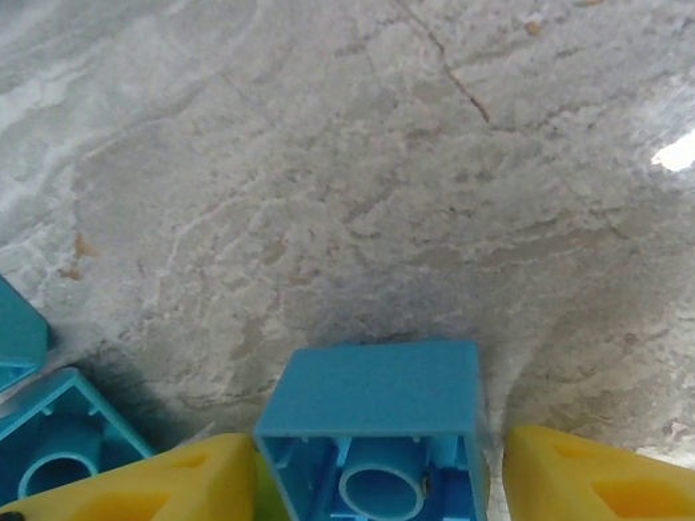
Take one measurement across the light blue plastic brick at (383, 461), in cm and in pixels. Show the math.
Physical size ≈ 3.0 cm
Endpoints: (270, 467), (482, 457)
Size in pixels = √((482 - 270)² + (467 - 457)²) = 212 px
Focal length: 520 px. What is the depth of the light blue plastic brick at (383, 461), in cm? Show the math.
Distance from the camera = focal length · physical size / size in pixels = 520 · 3.0 / 212 = 7.4 cm
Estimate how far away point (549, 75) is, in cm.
6.7
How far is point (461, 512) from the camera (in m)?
0.080
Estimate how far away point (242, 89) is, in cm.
7.5
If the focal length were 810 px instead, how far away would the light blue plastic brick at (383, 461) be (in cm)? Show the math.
Distance from the camera = focal length · physical size / size in pixels = 810 · 3.0 / 212 = 11.5 cm
